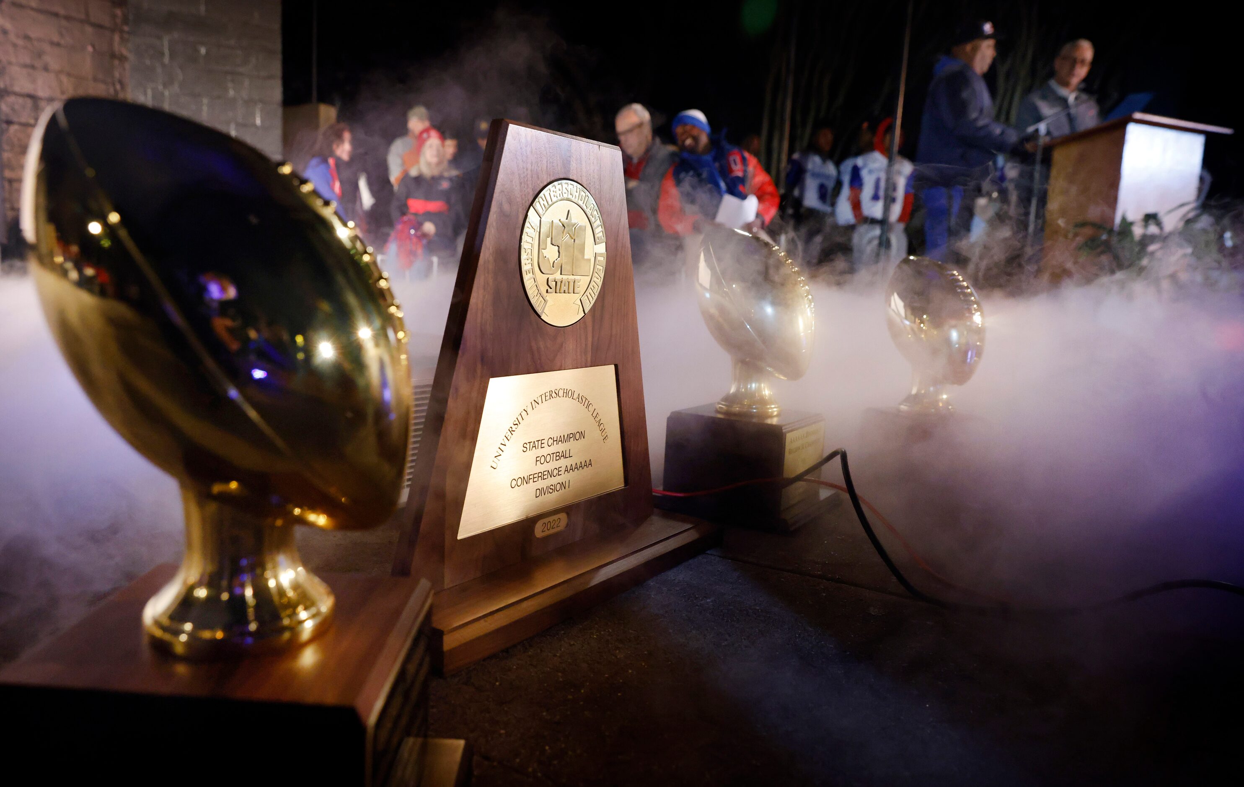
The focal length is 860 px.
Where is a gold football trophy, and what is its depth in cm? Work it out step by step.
Location: (220, 353)
Endpoints: (123, 103), (325, 625)
Apparent size = √((325 - 123)² + (625 - 103)²) = 560 px
True size ≈ 29.2 cm
Depth = focal length · true size / apparent size = 860 · 29.2 / 560 = 44.8 cm
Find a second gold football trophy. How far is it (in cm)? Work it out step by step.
Location: (750, 409)
Endpoints: (745, 524), (753, 235)
Apparent size = √((753 - 745)² + (524 - 235)²) = 289 px
True size ≈ 38.9 cm
Depth = focal length · true size / apparent size = 860 · 38.9 / 289 = 115.8 cm
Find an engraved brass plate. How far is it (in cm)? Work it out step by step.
Location: (542, 445)
Endpoints: (458, 527), (616, 376)
Apparent size = √((616 - 458)² + (527 - 376)²) = 219 px
True size ≈ 22.6 cm
Depth = focal length · true size / apparent size = 860 · 22.6 / 219 = 88.7 cm
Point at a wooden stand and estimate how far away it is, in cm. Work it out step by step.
Location: (528, 345)
Endpoints: (520, 639), (546, 132)
Apparent size = √((546 - 520)² + (639 - 132)²) = 508 px
True size ≈ 49.1 cm
Depth = focal length · true size / apparent size = 860 · 49.1 / 508 = 83.1 cm
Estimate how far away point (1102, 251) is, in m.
1.792
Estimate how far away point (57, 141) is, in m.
0.439
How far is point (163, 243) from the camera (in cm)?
42.8
